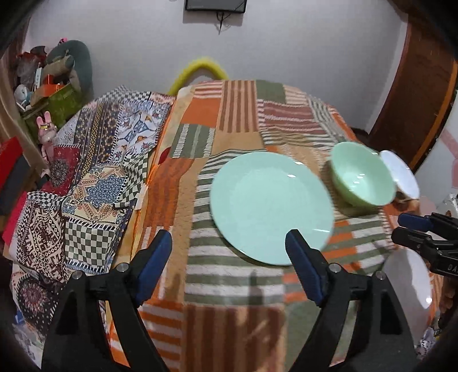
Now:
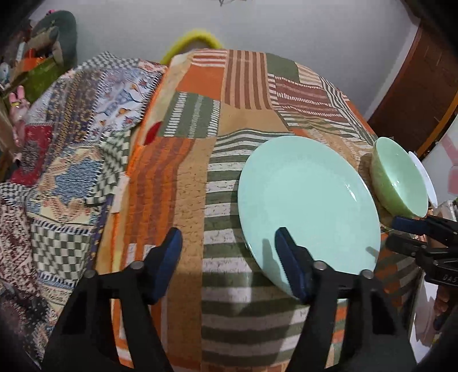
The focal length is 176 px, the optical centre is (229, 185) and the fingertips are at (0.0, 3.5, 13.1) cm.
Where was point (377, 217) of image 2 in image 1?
[334, 209]
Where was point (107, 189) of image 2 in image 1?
[131, 196]
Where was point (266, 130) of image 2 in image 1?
[246, 149]
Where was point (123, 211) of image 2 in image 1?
[143, 208]
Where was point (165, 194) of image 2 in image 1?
[171, 195]
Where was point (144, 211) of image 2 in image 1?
[157, 207]
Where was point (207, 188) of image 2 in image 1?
[197, 189]
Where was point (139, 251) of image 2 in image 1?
[153, 231]
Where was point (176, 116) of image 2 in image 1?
[181, 142]
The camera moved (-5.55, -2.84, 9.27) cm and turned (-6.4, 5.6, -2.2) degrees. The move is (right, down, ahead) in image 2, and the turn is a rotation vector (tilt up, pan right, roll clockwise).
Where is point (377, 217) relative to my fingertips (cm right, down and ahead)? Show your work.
Same point in image 1: (334, 209)
Lens distortion: too large to triangulate
Depth by eye ≈ 16.2 cm
Right of the camera ≈ 18.8 cm
Down from the camera ≈ 4.1 cm
Offset = (right, down, depth) − fingertips = (18.8, 4.1, 16.2) − (0.0, 3.5, 13.1) = (18.8, 0.6, 3.1) cm
Is that point where the fingertips would close? no
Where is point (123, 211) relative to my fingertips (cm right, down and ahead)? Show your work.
Same point in image 1: (143, 208)
Lens distortion: noticeable, but triangulation still works here
Corrected for the turn = (143, 208) rotated by (6.4, -5.6, 2.2) degrees = (121, 185)
Disparity in y = 185 − 211 = -26 px
Pixels from centre = 185 − 185 = 0 px
Depth = (focal length × move down − pixels from centre × move ahead) / disparity = (176 × (-2.84) − 0 × 9.27) / (-26) = (-499.84 − 0) / (-26) = -499.84 / (-26) = 19.2 cm
Right of the camera ≈ -13.5 cm
Down from the camera ≈ 3.4 cm
Offset = (right, down, depth) − fingertips = (-13.5, 3.4, 19.2) − (0.0, 3.5, 13.1) = (-13.5, -0.1, 6.1) cm
Is that point where the fingertips would close? no
